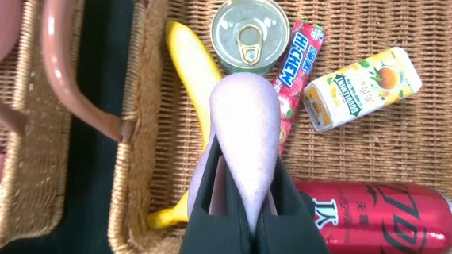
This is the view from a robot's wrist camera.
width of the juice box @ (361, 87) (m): 0.042
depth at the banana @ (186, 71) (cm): 20.6
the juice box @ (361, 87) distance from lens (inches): 8.0
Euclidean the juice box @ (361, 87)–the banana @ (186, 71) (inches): 5.5
